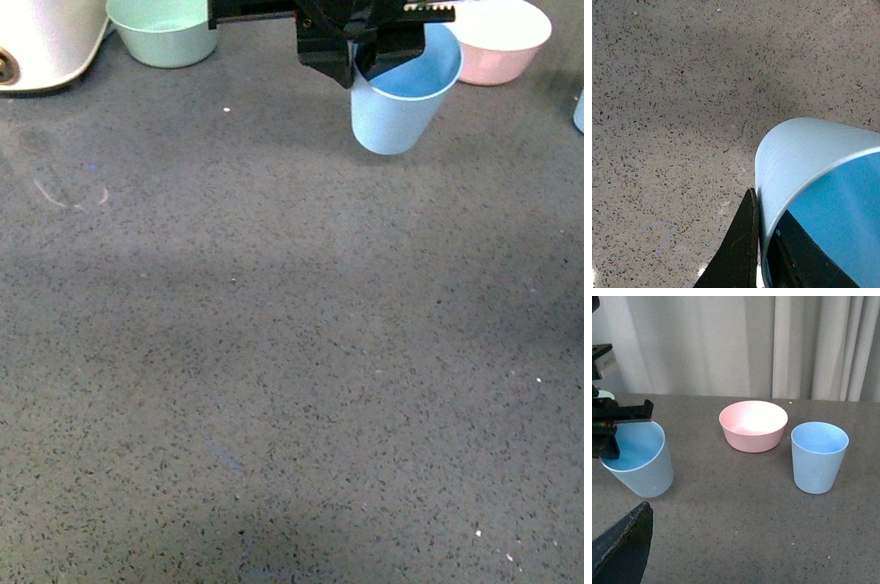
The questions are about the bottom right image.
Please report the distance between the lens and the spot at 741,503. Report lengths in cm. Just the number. 42.7
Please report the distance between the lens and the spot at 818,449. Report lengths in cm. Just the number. 45.5
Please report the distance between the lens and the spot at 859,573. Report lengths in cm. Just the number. 32.9
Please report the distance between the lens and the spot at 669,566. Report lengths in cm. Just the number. 34.9
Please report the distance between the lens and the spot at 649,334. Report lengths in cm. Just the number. 66.6
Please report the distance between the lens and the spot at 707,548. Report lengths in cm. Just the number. 36.7
